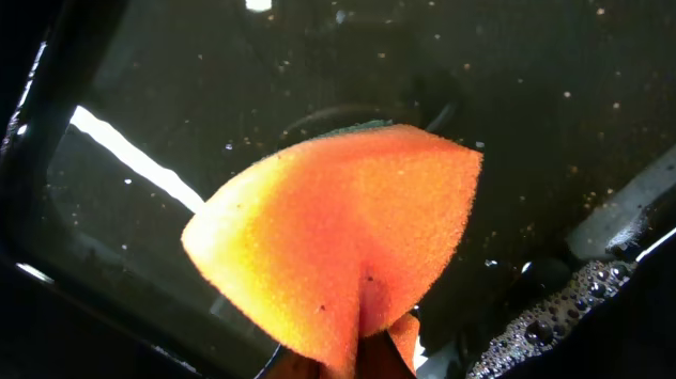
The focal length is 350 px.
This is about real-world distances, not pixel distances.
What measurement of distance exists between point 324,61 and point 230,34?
0.087 ft

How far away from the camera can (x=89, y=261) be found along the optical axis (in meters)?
0.122

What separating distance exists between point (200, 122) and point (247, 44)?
0.027 m

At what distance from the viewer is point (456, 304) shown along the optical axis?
0.389ft

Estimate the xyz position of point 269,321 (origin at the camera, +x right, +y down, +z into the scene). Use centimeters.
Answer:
(-1.3, 2.5, 6.6)

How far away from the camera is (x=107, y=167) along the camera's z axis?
0.109 m

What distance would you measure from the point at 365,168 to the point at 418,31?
1.89 inches

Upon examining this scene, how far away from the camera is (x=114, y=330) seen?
0.125 metres

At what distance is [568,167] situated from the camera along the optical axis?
0.330 ft

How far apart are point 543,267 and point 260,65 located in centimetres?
10.8

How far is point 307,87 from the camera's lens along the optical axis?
0.098 meters

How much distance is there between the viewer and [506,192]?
0.104m

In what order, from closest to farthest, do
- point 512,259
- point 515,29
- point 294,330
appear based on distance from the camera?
1. point 294,330
2. point 515,29
3. point 512,259

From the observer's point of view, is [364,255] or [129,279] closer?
[364,255]

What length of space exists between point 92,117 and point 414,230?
0.327 ft

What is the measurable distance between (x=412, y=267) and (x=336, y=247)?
20 millimetres

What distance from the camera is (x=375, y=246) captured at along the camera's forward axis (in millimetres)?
71

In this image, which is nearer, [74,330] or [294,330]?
[294,330]

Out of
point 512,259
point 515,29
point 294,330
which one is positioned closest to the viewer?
point 294,330

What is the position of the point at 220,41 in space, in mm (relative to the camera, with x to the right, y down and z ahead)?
(-32, -41, 95)

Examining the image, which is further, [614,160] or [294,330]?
[614,160]

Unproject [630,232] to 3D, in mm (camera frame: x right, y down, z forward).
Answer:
(91, 13, 106)

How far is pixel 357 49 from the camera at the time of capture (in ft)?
0.308
